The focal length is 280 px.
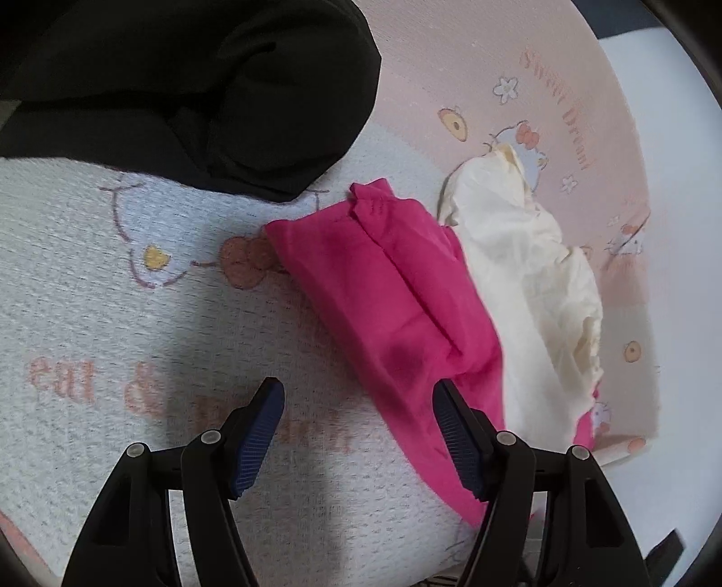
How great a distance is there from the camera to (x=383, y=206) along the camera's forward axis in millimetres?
172

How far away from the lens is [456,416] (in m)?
0.086

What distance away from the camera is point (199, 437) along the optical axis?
0.067 m

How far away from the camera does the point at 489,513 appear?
45 mm

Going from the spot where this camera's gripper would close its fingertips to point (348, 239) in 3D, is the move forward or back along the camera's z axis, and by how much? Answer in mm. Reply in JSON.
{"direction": "forward", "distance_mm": 30}

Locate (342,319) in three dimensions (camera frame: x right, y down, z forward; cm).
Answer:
(-0.7, 0.8, 14.2)

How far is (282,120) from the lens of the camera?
4.16 inches

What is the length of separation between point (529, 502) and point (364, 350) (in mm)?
109

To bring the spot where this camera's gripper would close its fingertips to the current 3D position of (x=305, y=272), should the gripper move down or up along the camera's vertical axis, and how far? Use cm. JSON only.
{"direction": "up", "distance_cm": 5.1}

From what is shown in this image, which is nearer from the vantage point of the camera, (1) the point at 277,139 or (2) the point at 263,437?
(2) the point at 263,437

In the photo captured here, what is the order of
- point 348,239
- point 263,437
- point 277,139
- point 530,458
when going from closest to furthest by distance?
1. point 530,458
2. point 263,437
3. point 277,139
4. point 348,239

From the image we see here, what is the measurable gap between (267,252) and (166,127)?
90 millimetres

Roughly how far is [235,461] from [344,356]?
9.0cm

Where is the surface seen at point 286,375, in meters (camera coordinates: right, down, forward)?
(-0.033, 0.034, 0.125)

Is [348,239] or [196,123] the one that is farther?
[348,239]

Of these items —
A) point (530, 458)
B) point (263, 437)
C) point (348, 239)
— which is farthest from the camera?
point (348, 239)

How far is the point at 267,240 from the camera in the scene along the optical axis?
13.9 centimetres

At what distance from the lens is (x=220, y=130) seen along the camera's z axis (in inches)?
4.05

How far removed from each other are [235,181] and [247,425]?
11.9 centimetres

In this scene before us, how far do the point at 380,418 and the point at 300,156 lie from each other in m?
0.149

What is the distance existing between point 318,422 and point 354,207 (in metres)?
0.129

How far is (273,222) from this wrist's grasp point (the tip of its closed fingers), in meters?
0.088

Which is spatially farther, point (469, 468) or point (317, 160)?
point (317, 160)

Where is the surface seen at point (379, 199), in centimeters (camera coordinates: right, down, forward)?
(1.5, -6.9, 17.4)

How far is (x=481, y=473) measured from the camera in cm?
6.2

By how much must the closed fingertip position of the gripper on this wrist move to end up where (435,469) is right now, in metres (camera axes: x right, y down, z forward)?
(0.049, 0.069, 0.016)

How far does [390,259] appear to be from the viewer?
6.72 inches
